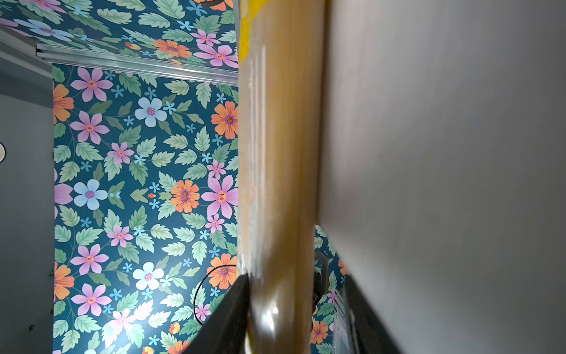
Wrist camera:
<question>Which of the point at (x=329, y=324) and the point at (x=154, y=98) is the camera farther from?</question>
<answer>The point at (x=329, y=324).</answer>
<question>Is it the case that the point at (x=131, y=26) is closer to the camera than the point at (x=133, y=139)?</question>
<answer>Yes.</answer>
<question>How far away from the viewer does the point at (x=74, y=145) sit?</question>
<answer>23.9 inches.</answer>
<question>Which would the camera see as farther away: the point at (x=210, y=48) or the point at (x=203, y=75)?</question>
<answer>The point at (x=203, y=75).</answer>
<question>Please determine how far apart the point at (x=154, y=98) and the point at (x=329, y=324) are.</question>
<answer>40.4 inches.</answer>
